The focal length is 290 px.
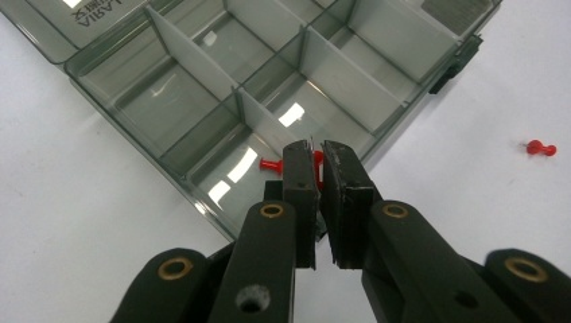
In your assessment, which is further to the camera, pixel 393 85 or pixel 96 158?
pixel 393 85

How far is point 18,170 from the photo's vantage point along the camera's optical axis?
15.9cm

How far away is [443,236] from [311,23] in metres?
0.14

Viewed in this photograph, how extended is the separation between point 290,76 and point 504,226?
0.511ft

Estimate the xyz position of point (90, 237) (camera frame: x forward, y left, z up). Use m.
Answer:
(0.154, 0.103, -0.041)

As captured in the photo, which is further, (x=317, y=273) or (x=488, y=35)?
(x=488, y=35)

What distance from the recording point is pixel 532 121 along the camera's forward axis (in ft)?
0.62

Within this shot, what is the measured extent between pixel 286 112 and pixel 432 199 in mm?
101

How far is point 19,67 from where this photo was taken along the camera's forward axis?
0.17 metres

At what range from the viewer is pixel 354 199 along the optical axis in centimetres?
7.4

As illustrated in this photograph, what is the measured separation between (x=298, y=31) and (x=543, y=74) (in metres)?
0.18

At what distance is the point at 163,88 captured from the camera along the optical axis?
17.5 centimetres

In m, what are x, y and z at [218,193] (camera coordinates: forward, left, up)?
(0.163, 0.036, -0.018)

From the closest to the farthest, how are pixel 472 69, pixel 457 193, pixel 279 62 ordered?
1. pixel 279 62
2. pixel 457 193
3. pixel 472 69

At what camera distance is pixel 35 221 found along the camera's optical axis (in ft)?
0.51

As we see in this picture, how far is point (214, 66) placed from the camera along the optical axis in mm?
136

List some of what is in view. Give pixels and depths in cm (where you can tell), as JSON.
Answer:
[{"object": "red push pin", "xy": [317, 163]}, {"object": "organizer box", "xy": [202, 101], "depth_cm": 17.4}]

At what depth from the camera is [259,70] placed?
0.14m
